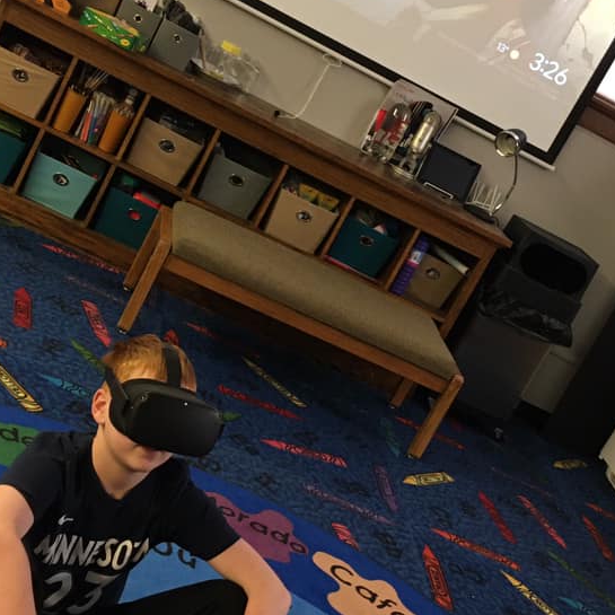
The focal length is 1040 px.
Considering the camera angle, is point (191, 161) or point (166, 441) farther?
point (191, 161)

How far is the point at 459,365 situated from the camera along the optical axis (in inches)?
168

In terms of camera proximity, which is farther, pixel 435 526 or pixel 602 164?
pixel 602 164

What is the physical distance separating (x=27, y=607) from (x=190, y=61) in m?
2.85

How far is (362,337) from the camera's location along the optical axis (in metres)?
3.58

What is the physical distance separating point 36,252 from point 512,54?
83.7 inches

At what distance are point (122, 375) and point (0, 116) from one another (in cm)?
265

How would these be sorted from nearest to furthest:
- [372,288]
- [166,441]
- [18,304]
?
[166,441], [18,304], [372,288]

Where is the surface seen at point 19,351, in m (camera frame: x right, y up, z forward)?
(-0.83, -0.13, 3.00)

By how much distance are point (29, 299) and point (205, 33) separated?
1493 mm

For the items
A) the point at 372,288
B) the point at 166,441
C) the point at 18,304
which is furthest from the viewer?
the point at 372,288

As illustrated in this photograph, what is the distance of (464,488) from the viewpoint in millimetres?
3695

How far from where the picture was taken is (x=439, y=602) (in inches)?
113

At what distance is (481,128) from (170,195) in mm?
1341

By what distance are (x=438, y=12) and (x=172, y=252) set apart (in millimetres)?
1689

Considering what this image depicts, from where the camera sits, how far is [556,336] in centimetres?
423

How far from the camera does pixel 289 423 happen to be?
345 centimetres

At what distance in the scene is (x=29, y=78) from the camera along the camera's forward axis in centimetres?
384

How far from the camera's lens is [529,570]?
3.33m

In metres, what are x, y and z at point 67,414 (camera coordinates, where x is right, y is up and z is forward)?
(-0.64, -0.29, 2.79)

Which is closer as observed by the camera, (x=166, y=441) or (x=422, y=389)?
(x=166, y=441)

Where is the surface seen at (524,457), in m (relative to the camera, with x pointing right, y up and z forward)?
(0.90, -0.62, 4.30)

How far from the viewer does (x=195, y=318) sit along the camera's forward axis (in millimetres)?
3915
